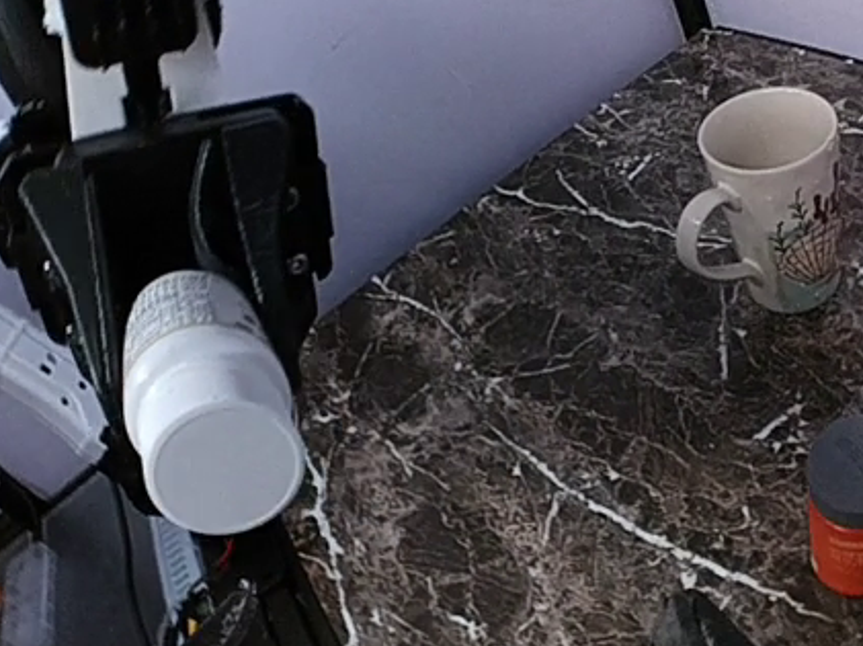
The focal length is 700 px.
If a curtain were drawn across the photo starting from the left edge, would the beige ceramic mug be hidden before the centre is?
No.
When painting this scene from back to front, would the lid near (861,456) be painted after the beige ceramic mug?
Yes.
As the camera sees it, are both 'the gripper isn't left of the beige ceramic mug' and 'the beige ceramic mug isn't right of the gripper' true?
No.
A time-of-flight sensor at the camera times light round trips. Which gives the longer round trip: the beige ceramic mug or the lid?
The beige ceramic mug.
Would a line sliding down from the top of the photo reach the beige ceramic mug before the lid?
Yes.
